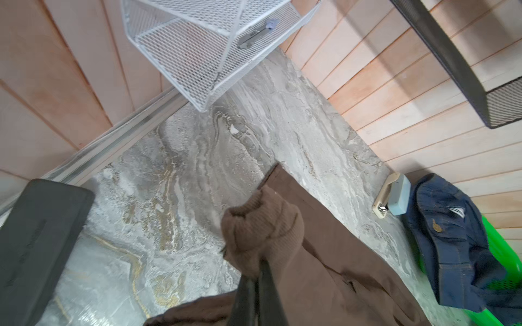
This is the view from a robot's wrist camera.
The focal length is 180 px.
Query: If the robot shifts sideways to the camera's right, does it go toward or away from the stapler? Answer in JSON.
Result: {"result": "toward"}
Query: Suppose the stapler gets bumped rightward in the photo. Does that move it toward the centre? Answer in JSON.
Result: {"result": "no"}
